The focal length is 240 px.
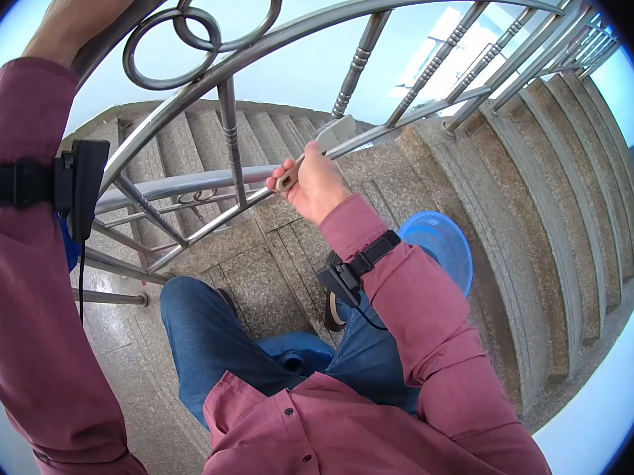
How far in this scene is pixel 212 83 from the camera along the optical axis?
0.229m

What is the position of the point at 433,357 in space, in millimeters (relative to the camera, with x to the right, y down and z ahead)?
(139, 138, 237)

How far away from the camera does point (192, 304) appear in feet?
1.326

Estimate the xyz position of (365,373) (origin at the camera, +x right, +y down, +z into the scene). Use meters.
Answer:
(0.083, 0.226, 0.356)

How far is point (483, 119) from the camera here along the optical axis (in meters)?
0.769

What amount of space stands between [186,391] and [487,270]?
1.005 m

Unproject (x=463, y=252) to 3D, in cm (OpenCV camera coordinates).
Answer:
(52.4, 4.9, 75.6)

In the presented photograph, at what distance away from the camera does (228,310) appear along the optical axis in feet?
1.524

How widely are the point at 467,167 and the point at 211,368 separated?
1059 mm

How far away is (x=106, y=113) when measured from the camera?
130.3 centimetres

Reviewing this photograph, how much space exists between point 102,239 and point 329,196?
1.819m

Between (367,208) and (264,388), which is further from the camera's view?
(264,388)

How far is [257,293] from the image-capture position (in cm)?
93.4

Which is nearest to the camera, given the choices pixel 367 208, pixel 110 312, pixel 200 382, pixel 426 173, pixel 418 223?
pixel 367 208

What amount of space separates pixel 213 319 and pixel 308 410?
247 mm

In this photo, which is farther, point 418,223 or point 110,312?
point 110,312

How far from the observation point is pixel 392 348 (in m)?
0.340

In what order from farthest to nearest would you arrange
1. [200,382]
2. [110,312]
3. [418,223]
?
[110,312]
[418,223]
[200,382]

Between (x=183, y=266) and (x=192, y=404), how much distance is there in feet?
2.726

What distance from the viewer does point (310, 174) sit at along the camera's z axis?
1.078ft

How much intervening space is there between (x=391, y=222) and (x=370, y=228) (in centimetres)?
54.7

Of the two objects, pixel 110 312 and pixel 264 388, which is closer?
pixel 264 388

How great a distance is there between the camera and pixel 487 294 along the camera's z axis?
782 mm
